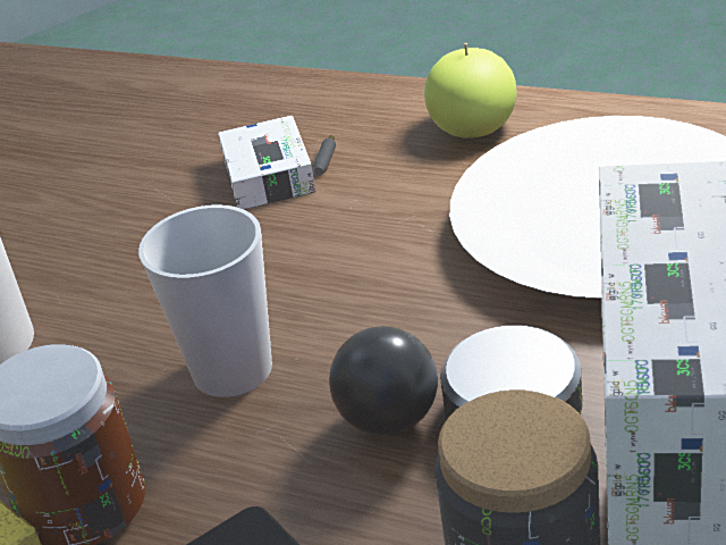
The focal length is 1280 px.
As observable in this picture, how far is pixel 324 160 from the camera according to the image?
1.04m

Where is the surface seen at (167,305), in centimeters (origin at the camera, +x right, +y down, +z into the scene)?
(-12.2, 2.1, 79.7)

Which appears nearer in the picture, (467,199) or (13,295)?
(13,295)

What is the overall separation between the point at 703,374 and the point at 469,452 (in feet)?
0.56

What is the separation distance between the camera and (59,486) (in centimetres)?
71.1

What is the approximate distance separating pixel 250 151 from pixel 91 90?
0.874 feet

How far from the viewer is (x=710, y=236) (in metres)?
0.55

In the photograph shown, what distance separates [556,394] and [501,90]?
0.35 m

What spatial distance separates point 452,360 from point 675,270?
267 mm

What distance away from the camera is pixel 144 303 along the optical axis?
937 millimetres

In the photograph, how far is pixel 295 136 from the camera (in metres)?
1.05

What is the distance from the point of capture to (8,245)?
40.34 inches

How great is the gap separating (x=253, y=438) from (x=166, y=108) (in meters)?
0.47

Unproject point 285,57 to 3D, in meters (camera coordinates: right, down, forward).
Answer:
(-0.169, -0.468, 2.780)

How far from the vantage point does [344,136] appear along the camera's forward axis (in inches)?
43.02

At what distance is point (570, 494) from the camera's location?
2.028 ft

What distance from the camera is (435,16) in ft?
9.32

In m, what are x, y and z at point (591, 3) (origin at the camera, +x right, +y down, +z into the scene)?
(0.496, -0.582, 2.788)

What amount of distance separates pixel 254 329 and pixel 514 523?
0.26 m
